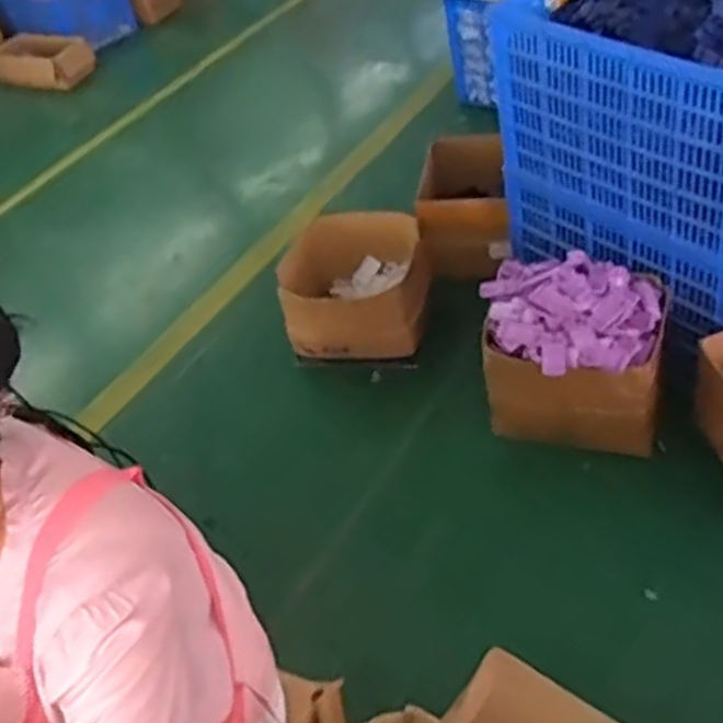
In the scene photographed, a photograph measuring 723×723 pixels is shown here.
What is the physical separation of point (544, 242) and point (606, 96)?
0.410 m

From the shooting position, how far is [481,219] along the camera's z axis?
203.4cm

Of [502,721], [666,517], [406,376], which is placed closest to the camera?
[502,721]

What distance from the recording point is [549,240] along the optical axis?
6.155 feet

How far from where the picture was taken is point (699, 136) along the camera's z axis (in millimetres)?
1452

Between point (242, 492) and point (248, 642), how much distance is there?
78.2cm

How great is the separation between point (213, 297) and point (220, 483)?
0.584m

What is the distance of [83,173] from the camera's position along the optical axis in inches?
105.69

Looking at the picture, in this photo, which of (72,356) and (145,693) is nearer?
(145,693)

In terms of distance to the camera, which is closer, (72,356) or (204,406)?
(204,406)

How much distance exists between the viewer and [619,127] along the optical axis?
1.573 metres

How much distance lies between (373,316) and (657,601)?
2.800ft

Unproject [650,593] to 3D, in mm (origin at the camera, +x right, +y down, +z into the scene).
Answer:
(510, 408, 1520)

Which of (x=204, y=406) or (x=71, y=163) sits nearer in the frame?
(x=204, y=406)

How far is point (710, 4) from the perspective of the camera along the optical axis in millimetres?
1533

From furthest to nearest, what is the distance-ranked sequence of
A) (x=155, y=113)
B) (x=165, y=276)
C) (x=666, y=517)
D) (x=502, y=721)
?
(x=155, y=113)
(x=165, y=276)
(x=666, y=517)
(x=502, y=721)

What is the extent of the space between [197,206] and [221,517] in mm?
1179

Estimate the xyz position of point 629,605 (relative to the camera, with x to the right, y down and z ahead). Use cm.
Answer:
(47.7, 43.2, 153.4)

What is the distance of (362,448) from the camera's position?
1.892 meters

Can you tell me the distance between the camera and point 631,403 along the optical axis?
1596 millimetres

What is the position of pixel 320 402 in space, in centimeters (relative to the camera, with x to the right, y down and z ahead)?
(-8.9, 9.0, 193.6)

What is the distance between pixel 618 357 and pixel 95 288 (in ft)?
5.207

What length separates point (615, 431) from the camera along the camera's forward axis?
5.465 ft
